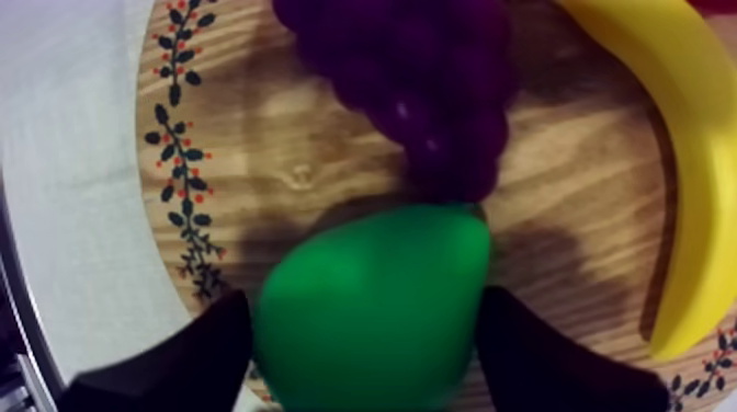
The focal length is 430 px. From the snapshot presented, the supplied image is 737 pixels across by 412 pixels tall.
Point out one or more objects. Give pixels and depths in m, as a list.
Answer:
- green pear (373, 300): 0.106 m
- banana (680, 164): 0.116 m
- purple grapes (428, 78): 0.102 m
- round wooden board (275, 164): 0.146 m

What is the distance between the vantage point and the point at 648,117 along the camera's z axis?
0.128m

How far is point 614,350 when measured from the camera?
0.141 metres

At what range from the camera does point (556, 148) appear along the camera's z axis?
0.135 meters

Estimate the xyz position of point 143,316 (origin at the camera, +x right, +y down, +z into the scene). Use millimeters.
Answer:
(-110, 50, 170)

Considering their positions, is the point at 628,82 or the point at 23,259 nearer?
the point at 628,82

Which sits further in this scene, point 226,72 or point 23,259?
point 23,259

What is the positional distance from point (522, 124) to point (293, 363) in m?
0.104

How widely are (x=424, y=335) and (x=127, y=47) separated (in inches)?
6.43

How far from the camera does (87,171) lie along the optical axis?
0.162 meters

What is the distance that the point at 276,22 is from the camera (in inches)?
5.41

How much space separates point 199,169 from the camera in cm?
14.5

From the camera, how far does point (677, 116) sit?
10.8 cm

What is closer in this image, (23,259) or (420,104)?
(420,104)

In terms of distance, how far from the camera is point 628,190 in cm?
13.3

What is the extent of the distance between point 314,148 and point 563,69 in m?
0.091

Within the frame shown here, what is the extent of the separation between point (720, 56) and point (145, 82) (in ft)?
0.656

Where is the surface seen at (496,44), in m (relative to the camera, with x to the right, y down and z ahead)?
(0.029, -0.041, 0.099)
